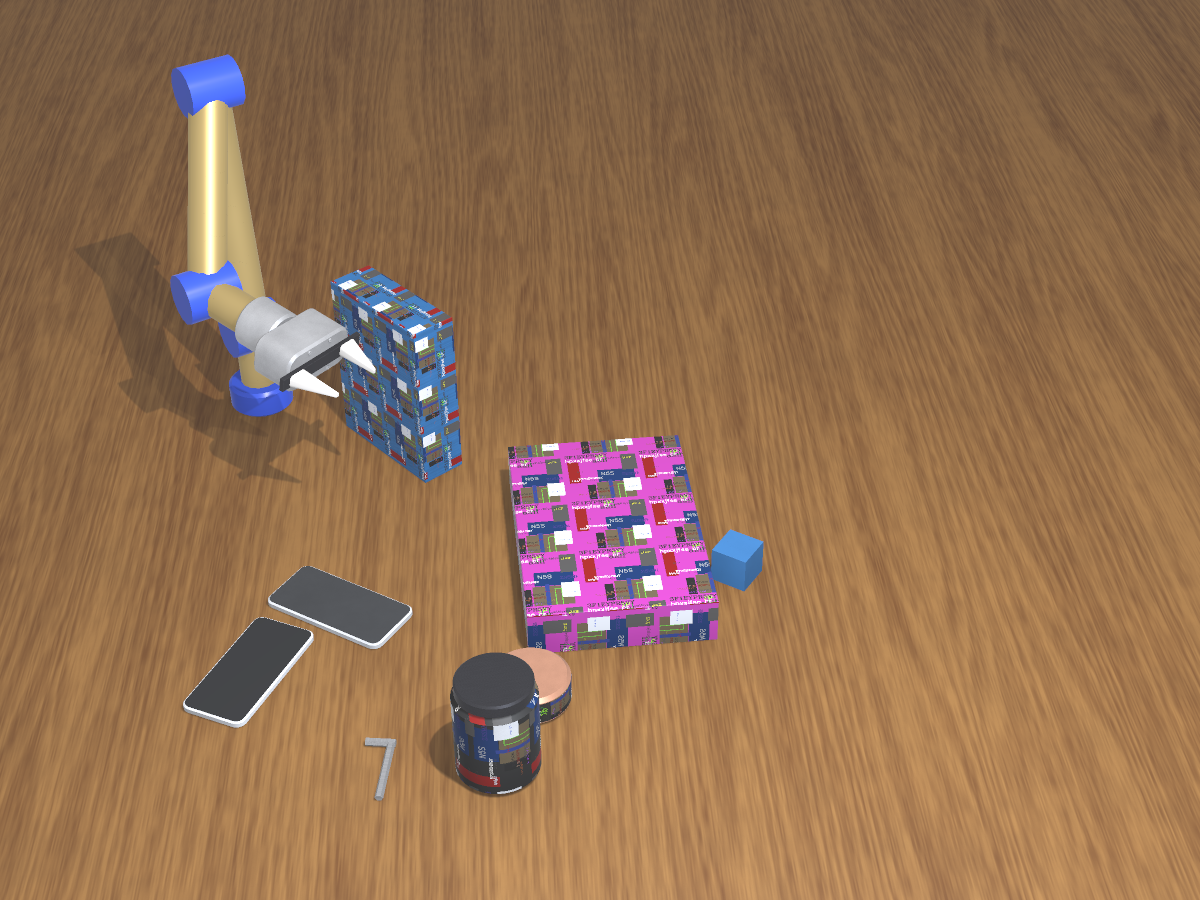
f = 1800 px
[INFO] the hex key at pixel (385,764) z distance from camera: 178 centimeters
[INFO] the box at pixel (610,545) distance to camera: 197 centimeters
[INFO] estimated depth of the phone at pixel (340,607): 196 centimeters
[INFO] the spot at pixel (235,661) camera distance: 190 centimeters
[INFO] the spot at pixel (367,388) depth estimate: 217 centimeters
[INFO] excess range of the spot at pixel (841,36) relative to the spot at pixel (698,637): 128 centimeters
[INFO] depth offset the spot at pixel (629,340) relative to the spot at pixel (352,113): -56 centimeters
